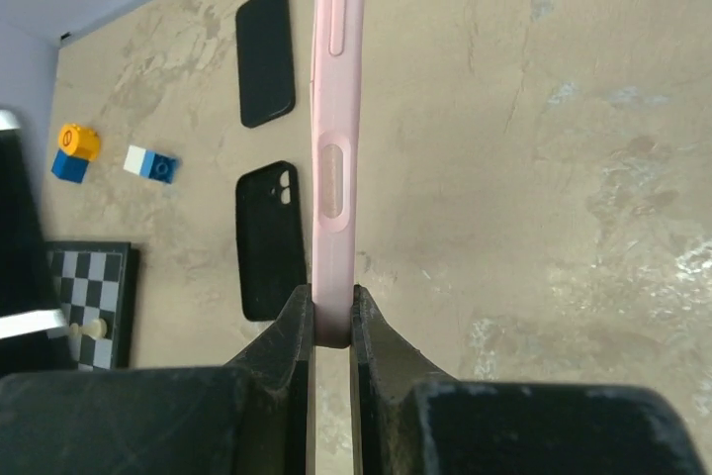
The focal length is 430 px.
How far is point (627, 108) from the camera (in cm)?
27.7
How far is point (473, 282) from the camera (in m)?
0.318
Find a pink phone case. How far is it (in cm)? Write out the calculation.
Pixel: (337, 172)
Opposite edges: (314, 172), (355, 174)
Size in pixels = sqrt((355 - 314)^2 + (174 - 172)^2) = 41 px
Real size: about 1.1 cm
Depth = focal length * real size / size in pixels = 430 * 1.1 / 41 = 11.5 cm
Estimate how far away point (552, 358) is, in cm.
28.5
